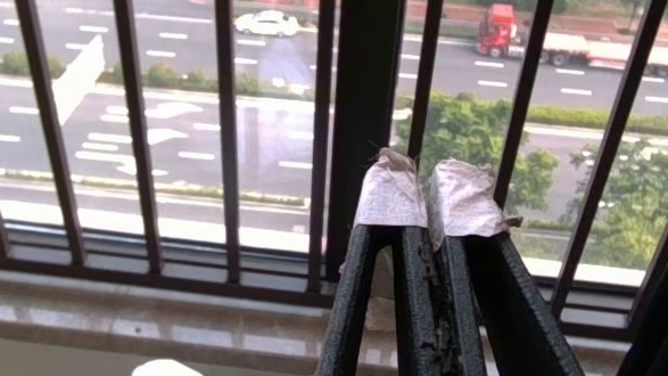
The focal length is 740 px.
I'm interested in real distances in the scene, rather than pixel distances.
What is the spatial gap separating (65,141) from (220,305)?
0.364 metres

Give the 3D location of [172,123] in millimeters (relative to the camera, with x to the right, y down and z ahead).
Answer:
(-233, -92, 1086)

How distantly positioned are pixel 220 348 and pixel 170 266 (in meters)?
0.156

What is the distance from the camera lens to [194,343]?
3.937 feet

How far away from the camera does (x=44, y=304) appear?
124.6 cm

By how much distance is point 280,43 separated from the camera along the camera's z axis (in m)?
0.973

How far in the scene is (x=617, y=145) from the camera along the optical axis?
3.092 ft

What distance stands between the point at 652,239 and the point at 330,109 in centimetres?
50.3

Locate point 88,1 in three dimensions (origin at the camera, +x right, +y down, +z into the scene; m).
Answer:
(-0.316, -0.239, 0.977)

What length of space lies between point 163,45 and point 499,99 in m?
0.448

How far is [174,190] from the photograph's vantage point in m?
1.171

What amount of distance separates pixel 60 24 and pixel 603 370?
948 mm

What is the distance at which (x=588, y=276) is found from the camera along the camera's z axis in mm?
1129

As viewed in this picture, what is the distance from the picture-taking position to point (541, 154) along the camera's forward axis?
0.999 meters

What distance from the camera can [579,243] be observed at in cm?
104.3

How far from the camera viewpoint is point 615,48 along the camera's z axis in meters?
0.875

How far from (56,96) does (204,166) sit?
22.9 cm

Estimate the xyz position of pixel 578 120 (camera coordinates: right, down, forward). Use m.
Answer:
(0.315, -0.087, 0.953)
